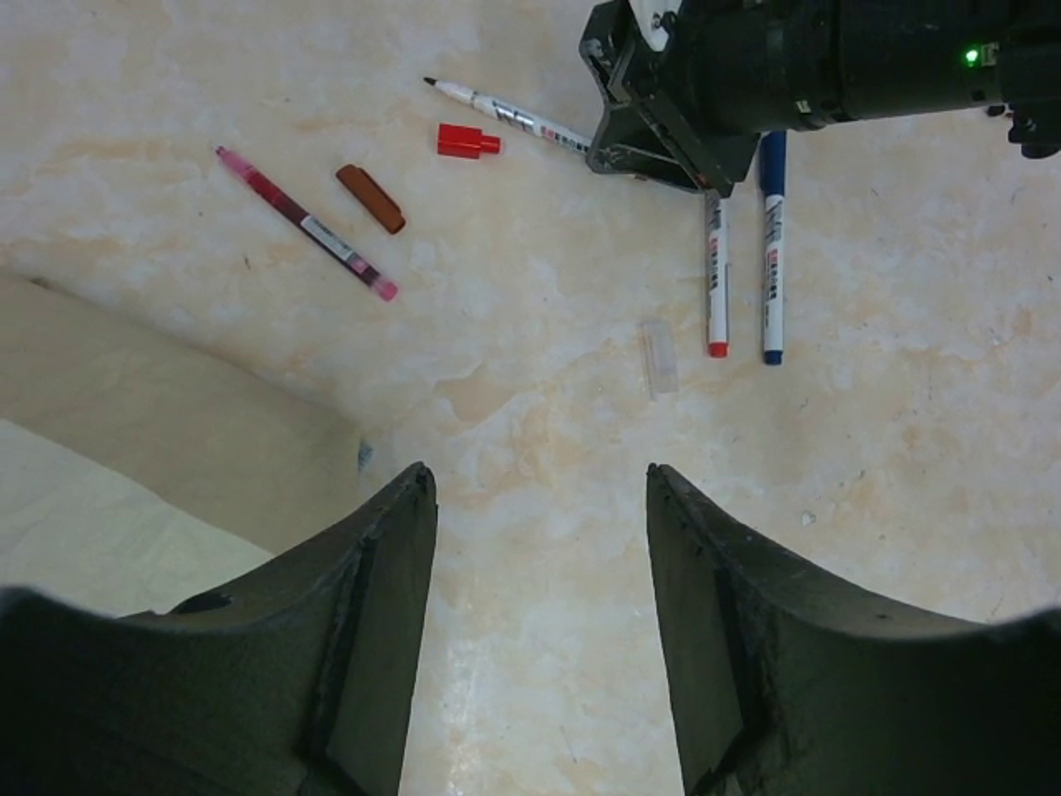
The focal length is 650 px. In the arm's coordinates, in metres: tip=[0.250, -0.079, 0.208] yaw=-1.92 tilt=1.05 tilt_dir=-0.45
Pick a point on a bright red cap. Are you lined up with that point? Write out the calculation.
Bright red cap: at (458, 141)
Spot straight below the gripper: (490, 498)
Error right in the image ~ -0.019 m
Error up in the image ~ 0.188 m
Image right, in the arm's axes = (cos(yaw), sin(yaw)) = (cos(-1.92), sin(-1.92)) = (-0.342, -0.940)
Image up, in the arm's axes = (-sin(yaw), cos(yaw)) = (0.940, -0.342)
Move = error right * image right + error up * image up = -0.019 * (-0.342, -0.940) + 0.188 * (0.940, -0.342) = (0.183, -0.046) m
Goal = tip + move = (0.250, -0.079) + (0.183, -0.046) = (0.433, -0.125) m
Distance to move = sqrt(0.183**2 + (-0.046)**2) = 0.189 m
Lined up (within 0.02 m)? 0.189 >= 0.02, so no
